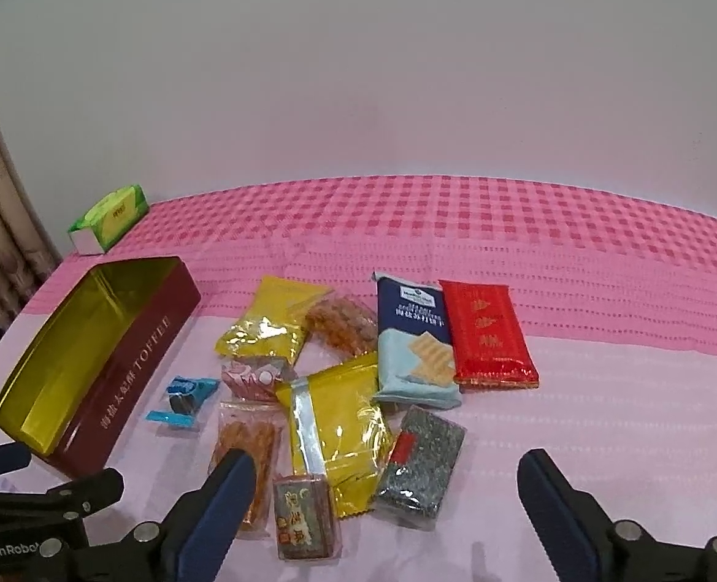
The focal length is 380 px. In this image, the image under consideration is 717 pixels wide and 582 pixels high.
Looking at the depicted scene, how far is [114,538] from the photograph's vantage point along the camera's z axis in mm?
184

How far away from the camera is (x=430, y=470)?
176 millimetres

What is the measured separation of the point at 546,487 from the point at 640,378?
0.714ft

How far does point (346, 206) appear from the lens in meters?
0.47

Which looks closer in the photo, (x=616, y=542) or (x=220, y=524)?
(x=616, y=542)

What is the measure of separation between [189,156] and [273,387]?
1.666 ft

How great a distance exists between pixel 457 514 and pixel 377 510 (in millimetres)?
46

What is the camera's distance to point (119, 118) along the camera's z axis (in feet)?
1.78

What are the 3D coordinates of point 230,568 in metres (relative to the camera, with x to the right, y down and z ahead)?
(-0.080, 0.157, 0.168)

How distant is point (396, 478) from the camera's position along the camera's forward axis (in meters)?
0.17

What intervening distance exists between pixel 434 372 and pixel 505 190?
321 mm

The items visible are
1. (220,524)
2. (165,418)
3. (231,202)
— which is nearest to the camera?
(220,524)

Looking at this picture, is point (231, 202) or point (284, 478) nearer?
point (284, 478)

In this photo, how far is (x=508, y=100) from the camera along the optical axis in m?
0.42

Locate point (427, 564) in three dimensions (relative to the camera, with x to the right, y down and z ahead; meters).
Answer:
(0.035, 0.143, 0.159)

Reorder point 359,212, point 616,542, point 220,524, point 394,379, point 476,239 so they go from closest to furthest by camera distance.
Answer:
point 616,542
point 220,524
point 394,379
point 476,239
point 359,212

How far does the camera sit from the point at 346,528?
18.3cm

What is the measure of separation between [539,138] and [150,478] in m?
0.56

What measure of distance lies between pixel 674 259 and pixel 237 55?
0.62 m

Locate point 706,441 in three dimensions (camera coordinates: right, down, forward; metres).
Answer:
(0.249, 0.096, 0.168)

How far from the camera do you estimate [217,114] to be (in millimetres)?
519

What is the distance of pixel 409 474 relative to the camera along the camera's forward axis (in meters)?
0.17

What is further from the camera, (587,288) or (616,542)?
(587,288)
